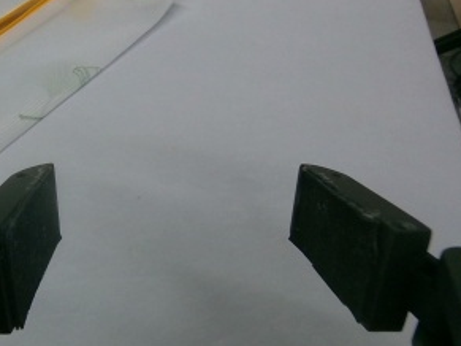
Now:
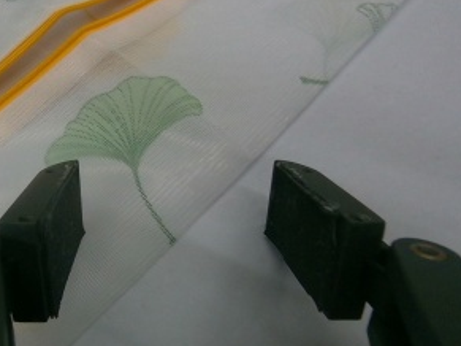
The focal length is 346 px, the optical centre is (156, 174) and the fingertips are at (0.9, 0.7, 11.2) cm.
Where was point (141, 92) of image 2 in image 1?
out of view
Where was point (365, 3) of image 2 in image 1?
[78, 67]
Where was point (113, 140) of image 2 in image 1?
out of view
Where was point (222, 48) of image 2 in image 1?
out of view
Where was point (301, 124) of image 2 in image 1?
[15, 145]
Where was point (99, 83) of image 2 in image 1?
out of view
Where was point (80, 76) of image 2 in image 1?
out of view
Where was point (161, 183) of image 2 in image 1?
out of view
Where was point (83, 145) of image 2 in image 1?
out of view
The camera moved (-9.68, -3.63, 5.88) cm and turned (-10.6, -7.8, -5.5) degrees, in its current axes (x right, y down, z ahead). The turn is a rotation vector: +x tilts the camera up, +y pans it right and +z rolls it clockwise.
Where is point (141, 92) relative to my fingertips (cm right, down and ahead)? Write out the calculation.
In image 1: out of view, so can't triangulate
Depth by eye ≈ 12.9 cm
Right of the camera = (x − centre x) × depth ÷ focal length = (141 − 156) × 12.9 ÷ 346 = -0.6 cm
Down from the camera = (y − centre y) × depth ÷ focal length = (92 − 174) × 12.9 ÷ 346 = -3.1 cm
Offset = (right, down, depth) − fingertips = (-0.6, -3.1, 12.9) − (0.9, 0.7, 11.2) = (-1.5, -3.8, 1.7) cm
Would the fingertips close on that exact spot? no
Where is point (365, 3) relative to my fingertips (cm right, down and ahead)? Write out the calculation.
In image 1: (78, 67)
Lens distortion: small
Corrected for the turn = (78, 67) rotated by (10.6, 7.8, 5.5) degrees = (136, -11)
Disparity in x = 136 − 365 = -229 px
Pixels from centre = 136 − 156 = -20 px
Depth = (focal length × move right − pixels from centre × move ahead) ÷ disparity = (346 × (-9.68) − (-20) × 5.88) ÷ (-229) = (-3349.28 − (-117.6)) ÷ (-229) = -3231.68 ÷ (-229) = 14.1 cm
Right of the camera = (x − centre x) × depth ÷ focal length = (365 − 156) × 14.1 ÷ 346 = 8.5 cm
Down from the camera = (y − centre y) × depth ÷ focal length = (3 − 174) × 14.1 ÷ 346 = -7.0 cm
Offset = (right, down, depth) − fingertips = (8.5, -7.0, 14.1) − (0.9, 0.7, 11.2) = (7.6, -7.7, 2.9) cm
Would the fingertips close on that exact spot? no
